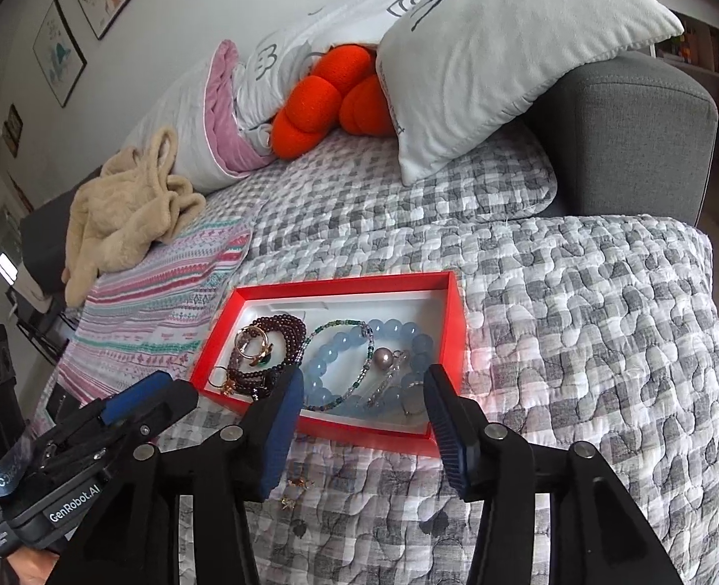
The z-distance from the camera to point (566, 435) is 13.2 cm.
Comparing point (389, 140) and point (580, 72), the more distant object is point (389, 140).
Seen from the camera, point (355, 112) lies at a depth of 52.1 cm.
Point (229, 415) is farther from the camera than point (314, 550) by 10.0 cm.
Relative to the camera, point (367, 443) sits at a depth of 16.1 cm.
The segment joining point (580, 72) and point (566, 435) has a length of 28.8 cm.
